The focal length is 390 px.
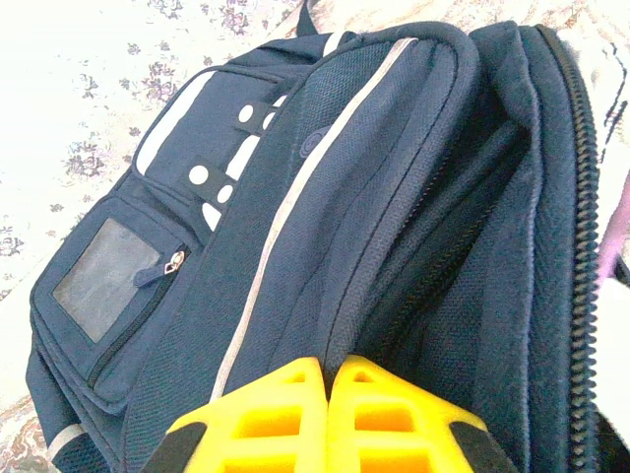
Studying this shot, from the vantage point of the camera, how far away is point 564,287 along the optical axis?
71mm

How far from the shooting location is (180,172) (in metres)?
0.274

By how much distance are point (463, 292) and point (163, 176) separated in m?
0.245

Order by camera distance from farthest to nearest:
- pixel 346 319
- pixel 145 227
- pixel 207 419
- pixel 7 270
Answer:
pixel 7 270 > pixel 145 227 > pixel 346 319 > pixel 207 419

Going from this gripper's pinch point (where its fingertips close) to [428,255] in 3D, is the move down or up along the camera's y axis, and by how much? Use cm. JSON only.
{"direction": "up", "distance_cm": 3.0}

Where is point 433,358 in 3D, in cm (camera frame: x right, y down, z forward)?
(2.8, 3.0, 9.6)

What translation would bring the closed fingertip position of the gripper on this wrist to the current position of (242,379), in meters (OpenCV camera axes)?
(-0.027, 0.012, 0.034)

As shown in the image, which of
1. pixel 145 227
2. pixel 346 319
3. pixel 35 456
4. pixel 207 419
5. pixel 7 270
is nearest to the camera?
pixel 207 419

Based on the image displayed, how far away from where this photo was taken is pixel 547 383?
0.068 metres

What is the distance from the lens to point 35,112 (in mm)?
345

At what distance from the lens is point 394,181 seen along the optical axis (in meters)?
0.091

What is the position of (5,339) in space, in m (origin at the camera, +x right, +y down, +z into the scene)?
(-0.313, 0.102, 0.380)

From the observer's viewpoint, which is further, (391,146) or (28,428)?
(28,428)

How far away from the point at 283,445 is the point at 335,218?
69 mm

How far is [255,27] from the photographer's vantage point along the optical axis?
1.512ft

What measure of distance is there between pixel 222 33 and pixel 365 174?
40.6cm

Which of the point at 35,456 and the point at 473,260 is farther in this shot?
the point at 35,456

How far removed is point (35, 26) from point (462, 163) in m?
0.374

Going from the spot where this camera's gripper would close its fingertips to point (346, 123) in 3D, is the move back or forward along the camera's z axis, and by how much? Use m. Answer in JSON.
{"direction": "forward", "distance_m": 0.028}

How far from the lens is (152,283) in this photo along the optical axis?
0.817 feet

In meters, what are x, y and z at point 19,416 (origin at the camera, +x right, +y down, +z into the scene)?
(-0.271, 0.161, 0.344)

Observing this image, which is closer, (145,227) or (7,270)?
(145,227)

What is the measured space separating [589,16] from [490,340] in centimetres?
42.2

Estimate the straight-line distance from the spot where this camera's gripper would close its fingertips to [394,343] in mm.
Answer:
21

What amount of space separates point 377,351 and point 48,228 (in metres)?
0.442

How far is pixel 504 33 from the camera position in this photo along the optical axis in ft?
0.336

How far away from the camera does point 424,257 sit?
97 millimetres
